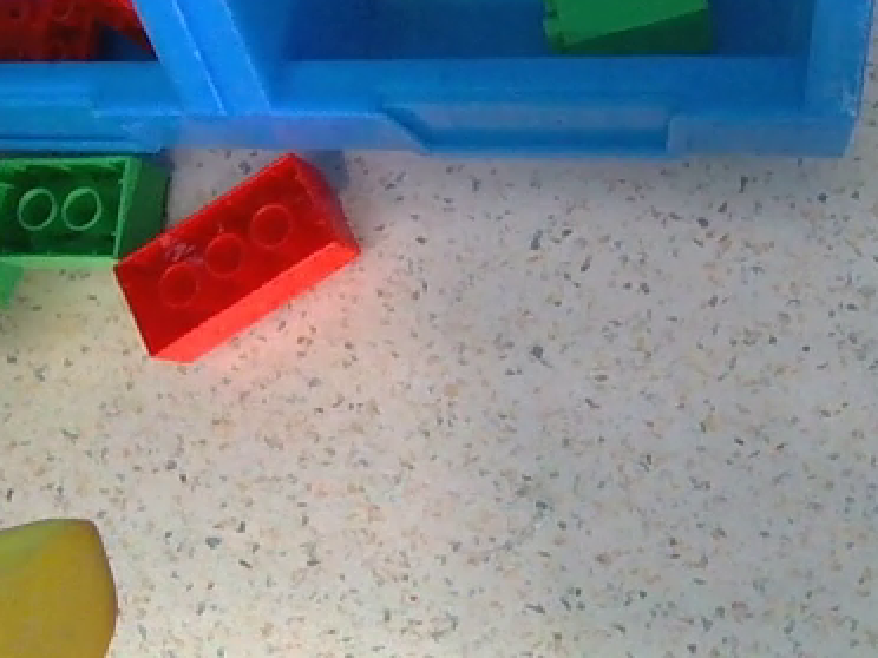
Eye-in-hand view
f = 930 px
**Question:** Nudging the red lego located at (x=267, y=239) sideways with fingers on its left side in the camera's view: away from the gripper or toward the gripper?
**Answer:** toward the gripper

**Question:** Which half, bottom or top, does the red lego located at (x=267, y=239) occupy after the frame is given a three-quarter turn clockwise?
**Answer:** bottom

